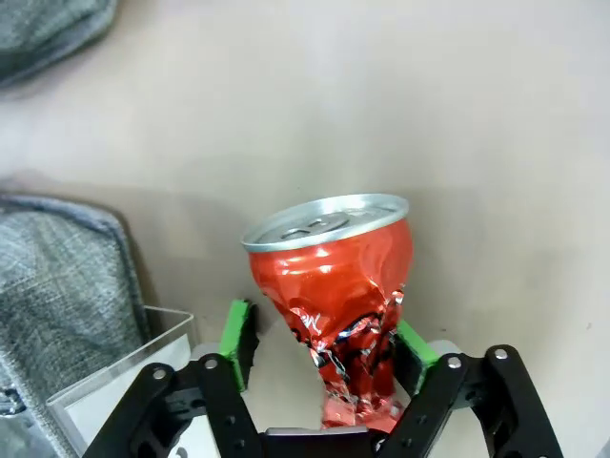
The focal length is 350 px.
what depth is the crushed red can at (335, 287) at
(A) 53 millimeters
(B) 32 millimeters
(C) 139 millimeters
(D) 85 millimeters

D

Calculate the distance from the crushed red can at (335, 287) to the spot at (552, 161).
(A) 103 millimeters
(B) 403 millimeters
(C) 204 millimeters

A

Identify whichever of the spot at (160, 203) and the spot at (552, 161) lies farther from the camera.
(A) the spot at (552, 161)
(B) the spot at (160, 203)

B

How far away does the spot at (506, 305) sit from the point where this was shot?
(A) 271 millimeters
(B) 134 millimeters

B

how far the spot at (591, 316) from the spot at (415, 416)
(A) 200 millimeters
(B) 127 millimeters

B

Find how much deeper the spot at (10, 198) is than the spot at (415, 416) in this image.
(A) 46 millimeters
(B) 69 millimeters
(C) 30 millimeters
(D) 20 millimeters

B

the camera and the spot at (591, 316) less than 54 millimeters apart?
(A) No
(B) Yes

A

depth from camera for the spot at (420, 321)
(A) 263 millimeters
(B) 484 millimeters
(C) 891 millimeters
(D) 143 millimeters

D

